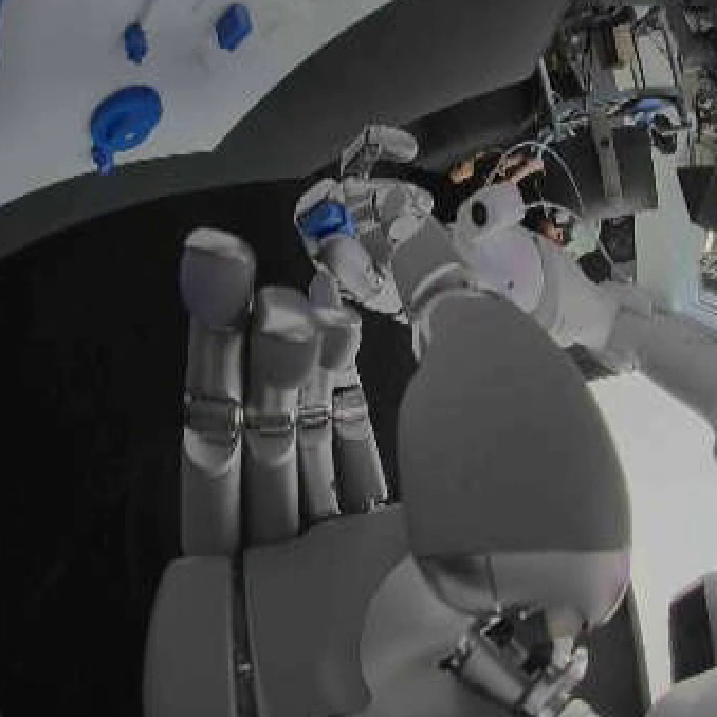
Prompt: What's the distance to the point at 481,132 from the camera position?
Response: Looks like 113.3 centimetres.

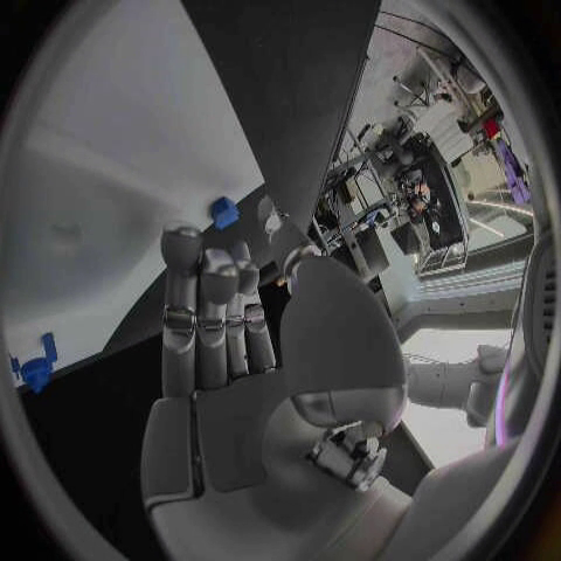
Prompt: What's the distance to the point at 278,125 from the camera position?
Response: Looks like 7.9 centimetres.

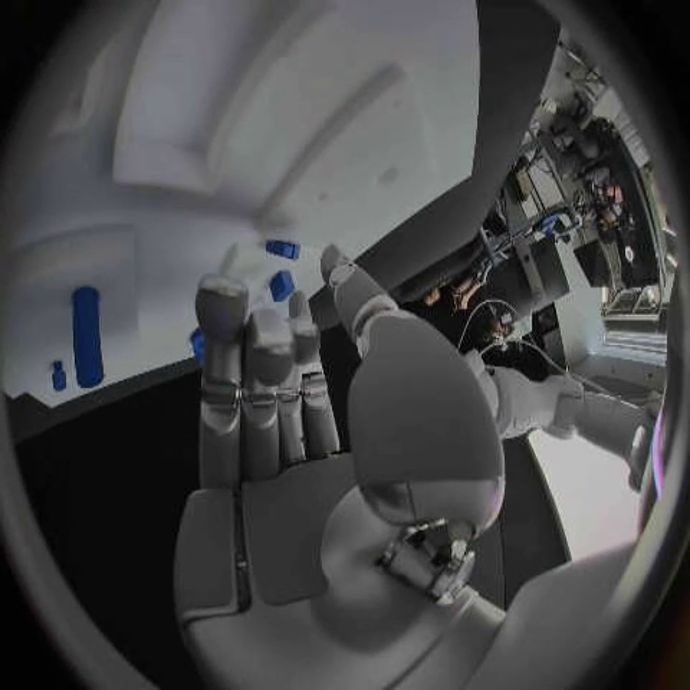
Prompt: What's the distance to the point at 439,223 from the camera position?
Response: Looks like 26.9 centimetres.

